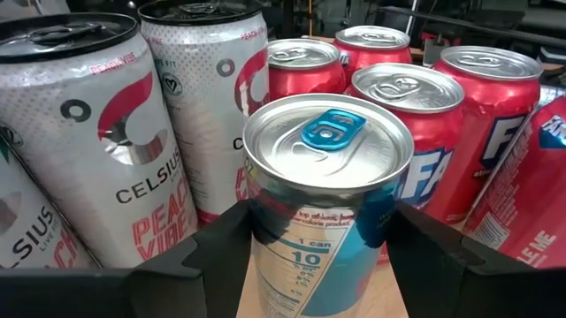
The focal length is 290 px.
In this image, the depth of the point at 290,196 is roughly 7.3 cm.
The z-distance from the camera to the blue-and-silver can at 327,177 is 7.4 cm.
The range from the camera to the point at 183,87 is 12.4 cm.
